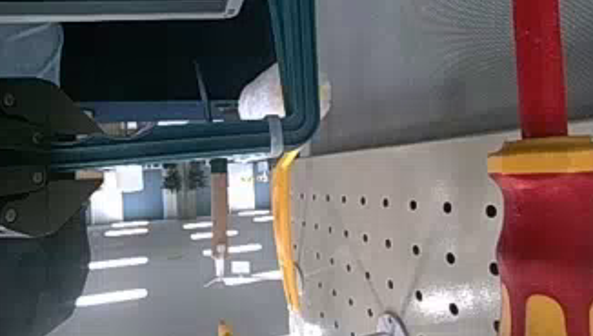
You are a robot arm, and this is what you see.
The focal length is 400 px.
distance from the point at (550, 4) to the handle at (299, 31) is roughly 3.4 in
The distance of the point at (481, 233) from the point at (324, 0) is about 12.4 in.
The handle at (299, 31) lies at roughly 6.2 in from the camera.
The point at (324, 0) appears at a camera distance of 16.9 in.
